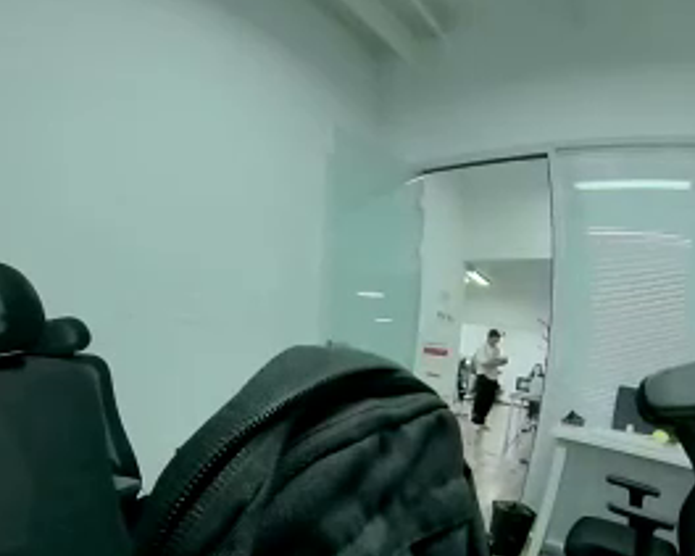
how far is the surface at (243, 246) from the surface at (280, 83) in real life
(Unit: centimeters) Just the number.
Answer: 110.4
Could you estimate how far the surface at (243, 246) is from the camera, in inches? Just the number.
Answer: 82.6
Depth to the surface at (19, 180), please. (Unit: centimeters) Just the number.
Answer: 115.8
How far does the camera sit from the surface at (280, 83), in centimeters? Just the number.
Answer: 249.8
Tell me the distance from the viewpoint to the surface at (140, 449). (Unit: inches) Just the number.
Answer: 57.5
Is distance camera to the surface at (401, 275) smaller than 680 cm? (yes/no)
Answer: yes
